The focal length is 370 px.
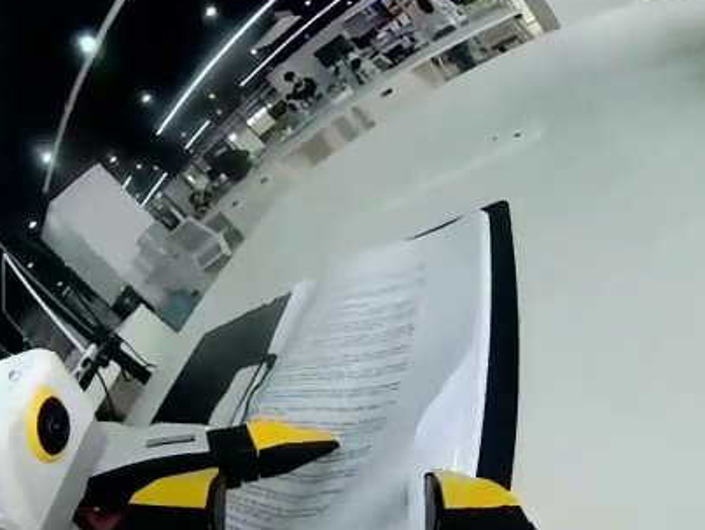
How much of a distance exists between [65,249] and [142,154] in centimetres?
173.4

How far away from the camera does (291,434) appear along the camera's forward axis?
0.178 m

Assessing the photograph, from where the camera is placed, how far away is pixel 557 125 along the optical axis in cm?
32.4

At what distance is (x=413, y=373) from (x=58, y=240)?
5148 mm

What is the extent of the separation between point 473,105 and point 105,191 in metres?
4.967

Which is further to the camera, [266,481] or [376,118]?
[376,118]

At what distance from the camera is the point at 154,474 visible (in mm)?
138

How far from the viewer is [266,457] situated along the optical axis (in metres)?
0.164

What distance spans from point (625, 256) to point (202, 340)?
1.863 feet

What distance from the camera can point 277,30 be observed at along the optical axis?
475.1cm

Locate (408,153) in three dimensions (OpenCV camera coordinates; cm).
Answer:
(9.0, -17.9, 56.7)

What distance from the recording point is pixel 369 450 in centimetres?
16.9

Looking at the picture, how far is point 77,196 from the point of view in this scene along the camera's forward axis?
147.47 inches

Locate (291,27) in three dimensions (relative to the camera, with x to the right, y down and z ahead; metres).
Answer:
(-0.805, -3.647, 4.710)

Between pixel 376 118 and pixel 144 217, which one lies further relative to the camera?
pixel 144 217

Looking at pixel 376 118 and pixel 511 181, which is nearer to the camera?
pixel 511 181

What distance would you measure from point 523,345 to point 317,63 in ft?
18.156

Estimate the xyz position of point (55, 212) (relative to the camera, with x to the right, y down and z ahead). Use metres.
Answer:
(-3.599, -0.807, 3.448)

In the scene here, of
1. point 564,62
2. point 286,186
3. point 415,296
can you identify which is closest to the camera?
point 415,296

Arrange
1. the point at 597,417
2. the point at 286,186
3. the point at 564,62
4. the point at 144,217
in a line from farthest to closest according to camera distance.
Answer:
the point at 144,217 → the point at 286,186 → the point at 564,62 → the point at 597,417

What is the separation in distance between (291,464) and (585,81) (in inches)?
20.25

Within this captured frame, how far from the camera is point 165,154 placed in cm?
467.8

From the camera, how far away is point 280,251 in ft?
2.028
